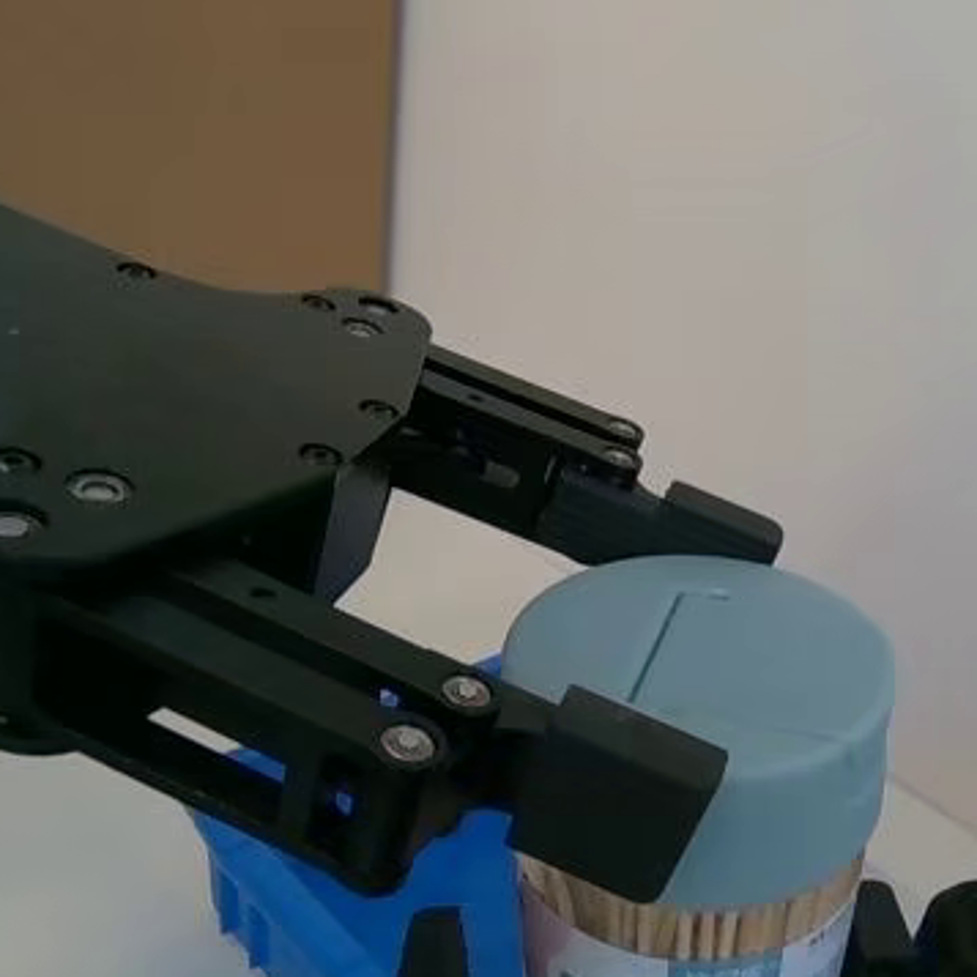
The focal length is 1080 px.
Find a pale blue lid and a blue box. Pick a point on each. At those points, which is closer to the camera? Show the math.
Pale blue lid: pixel (737, 652), depth ≈ 13.1 cm
Blue box: pixel (324, 940), depth ≈ 36.1 cm
Comparison: 13.1 < 36.1
Closer: pale blue lid
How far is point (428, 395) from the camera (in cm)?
16.0
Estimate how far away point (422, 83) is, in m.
0.742
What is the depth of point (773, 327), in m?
0.587
